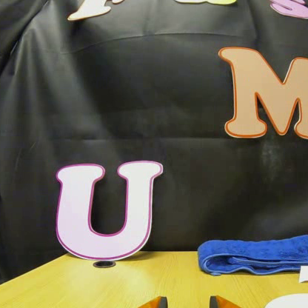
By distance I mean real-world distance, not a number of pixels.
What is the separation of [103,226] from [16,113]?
0.441 m

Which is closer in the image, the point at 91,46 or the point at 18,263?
the point at 18,263

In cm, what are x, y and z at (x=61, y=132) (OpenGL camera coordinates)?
(-26.3, 7.8, -63.6)

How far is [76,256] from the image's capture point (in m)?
0.522

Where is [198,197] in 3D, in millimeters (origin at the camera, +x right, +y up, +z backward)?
(116, -130, -598)

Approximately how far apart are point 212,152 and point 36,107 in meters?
0.520

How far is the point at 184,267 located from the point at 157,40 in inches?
28.30

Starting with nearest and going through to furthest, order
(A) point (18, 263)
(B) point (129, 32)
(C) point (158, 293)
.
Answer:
(C) point (158, 293) < (A) point (18, 263) < (B) point (129, 32)

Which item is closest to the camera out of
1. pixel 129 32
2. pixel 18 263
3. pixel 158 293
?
pixel 158 293

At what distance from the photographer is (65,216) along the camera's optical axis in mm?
545

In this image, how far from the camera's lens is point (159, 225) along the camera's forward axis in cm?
60.5

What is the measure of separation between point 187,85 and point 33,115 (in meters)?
0.443

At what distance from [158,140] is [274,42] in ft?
1.782

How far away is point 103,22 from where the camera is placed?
2.347 feet

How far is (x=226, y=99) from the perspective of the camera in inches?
24.25

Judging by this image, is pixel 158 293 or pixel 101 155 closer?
pixel 158 293

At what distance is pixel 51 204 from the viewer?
23.05 inches

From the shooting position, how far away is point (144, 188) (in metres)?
0.599

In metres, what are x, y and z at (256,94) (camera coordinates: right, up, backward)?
(0.277, 0.201, -0.604)

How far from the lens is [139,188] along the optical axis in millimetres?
602

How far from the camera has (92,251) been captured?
51.0 centimetres

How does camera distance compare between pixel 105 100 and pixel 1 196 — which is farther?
pixel 105 100

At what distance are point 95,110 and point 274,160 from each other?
0.521 metres
